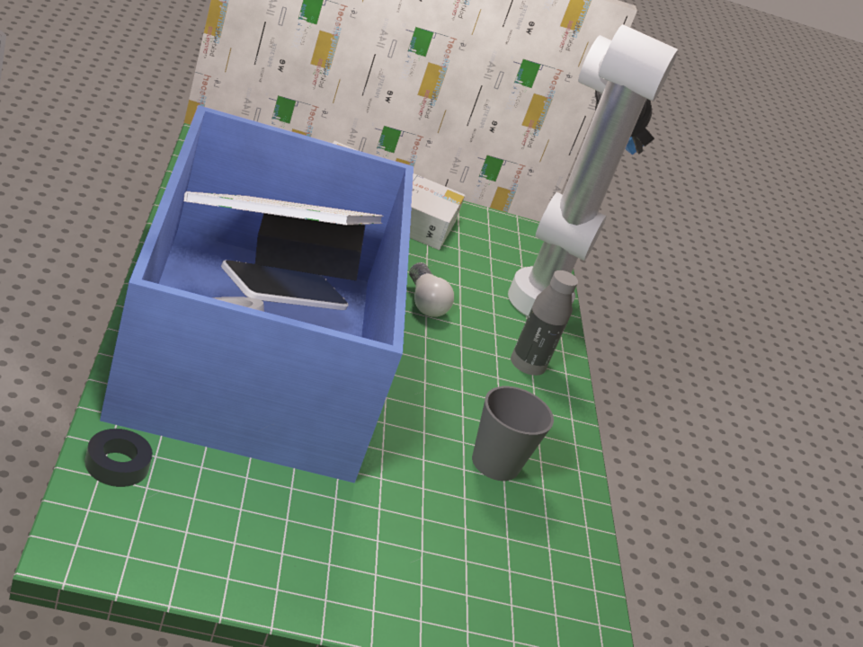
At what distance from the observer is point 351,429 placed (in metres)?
1.262

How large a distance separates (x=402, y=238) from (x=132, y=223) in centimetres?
176.8

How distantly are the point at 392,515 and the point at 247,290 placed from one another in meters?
0.277

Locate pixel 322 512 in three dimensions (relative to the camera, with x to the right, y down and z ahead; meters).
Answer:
(-0.107, 0.185, 1.254)

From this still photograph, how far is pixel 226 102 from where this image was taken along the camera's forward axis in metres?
1.947

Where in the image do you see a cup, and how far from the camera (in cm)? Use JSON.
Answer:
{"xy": [506, 443], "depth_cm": 133.6}

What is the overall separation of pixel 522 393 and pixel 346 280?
31.8 cm

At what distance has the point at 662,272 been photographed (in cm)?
361.8

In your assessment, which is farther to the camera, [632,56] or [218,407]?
[632,56]

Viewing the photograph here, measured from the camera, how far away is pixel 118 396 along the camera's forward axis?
124.5 cm

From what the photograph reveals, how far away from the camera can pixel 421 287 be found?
1568 millimetres

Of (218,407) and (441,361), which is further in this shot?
(441,361)

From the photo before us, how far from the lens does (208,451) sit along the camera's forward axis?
1274 millimetres

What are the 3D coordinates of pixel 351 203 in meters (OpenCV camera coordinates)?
(-0.096, -0.144, 1.542)

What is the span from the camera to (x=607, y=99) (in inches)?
58.32

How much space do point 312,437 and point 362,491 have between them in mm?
80

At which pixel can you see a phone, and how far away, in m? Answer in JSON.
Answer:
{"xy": [284, 286], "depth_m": 1.388}

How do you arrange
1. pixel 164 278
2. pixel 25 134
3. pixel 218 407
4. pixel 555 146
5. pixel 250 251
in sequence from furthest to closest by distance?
1. pixel 25 134
2. pixel 555 146
3. pixel 250 251
4. pixel 164 278
5. pixel 218 407

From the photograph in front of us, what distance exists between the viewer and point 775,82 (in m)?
5.244
